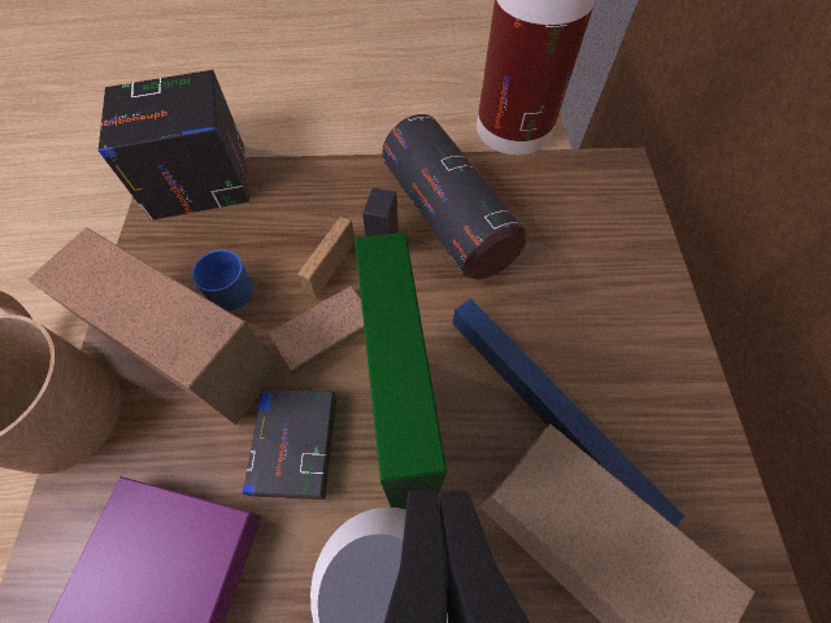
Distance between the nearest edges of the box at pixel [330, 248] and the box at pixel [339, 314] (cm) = 1.0
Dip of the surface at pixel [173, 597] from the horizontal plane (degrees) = 0
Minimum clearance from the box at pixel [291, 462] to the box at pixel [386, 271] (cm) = 2.9
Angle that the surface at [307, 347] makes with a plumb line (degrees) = 90
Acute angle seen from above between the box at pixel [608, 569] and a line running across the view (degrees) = 43
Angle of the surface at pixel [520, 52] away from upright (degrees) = 0
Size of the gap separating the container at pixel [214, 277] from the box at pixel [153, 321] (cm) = 1.4
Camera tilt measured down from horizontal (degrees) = 62
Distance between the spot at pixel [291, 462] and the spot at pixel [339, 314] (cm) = 10.5
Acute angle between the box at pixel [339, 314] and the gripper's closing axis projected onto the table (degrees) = 35
